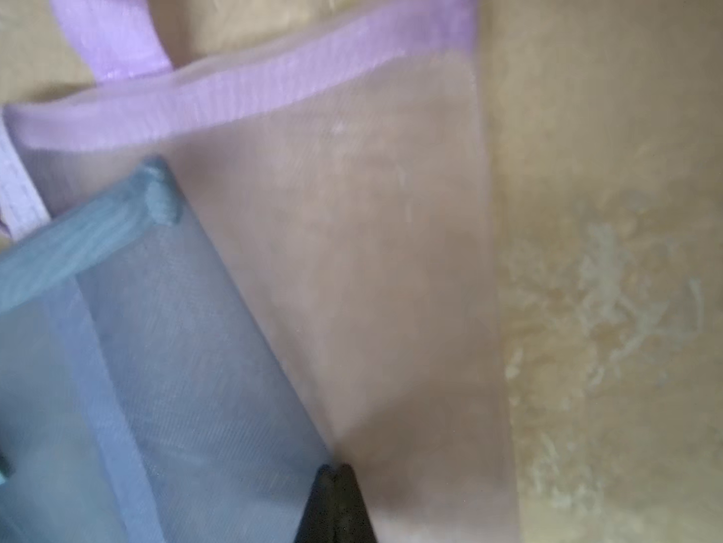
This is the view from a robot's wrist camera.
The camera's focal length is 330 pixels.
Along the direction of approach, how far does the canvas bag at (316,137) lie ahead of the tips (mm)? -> Roughly 27 mm.
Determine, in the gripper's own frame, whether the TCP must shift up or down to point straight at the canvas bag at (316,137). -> Up.
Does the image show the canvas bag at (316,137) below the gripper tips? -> No.
